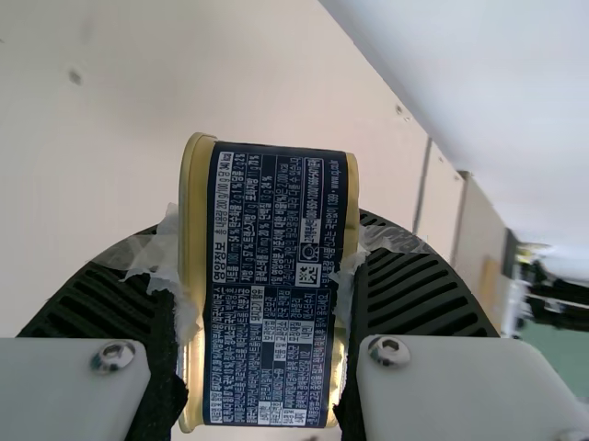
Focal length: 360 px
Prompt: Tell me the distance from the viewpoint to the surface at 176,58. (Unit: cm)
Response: 30.8 cm

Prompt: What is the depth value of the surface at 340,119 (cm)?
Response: 50.8 cm

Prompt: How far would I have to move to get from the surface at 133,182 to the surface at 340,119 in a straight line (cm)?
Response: 31.0 cm

